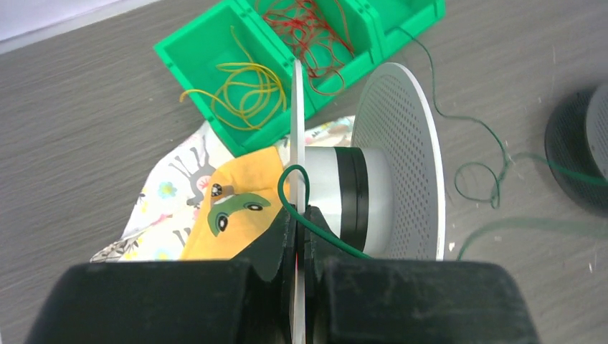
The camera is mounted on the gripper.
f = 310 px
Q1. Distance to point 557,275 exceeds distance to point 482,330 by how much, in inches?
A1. 14.9 in.

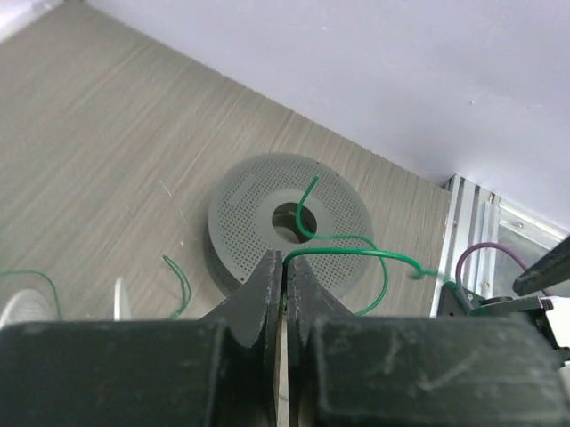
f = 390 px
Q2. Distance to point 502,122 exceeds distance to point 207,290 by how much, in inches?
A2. 4.1 in.

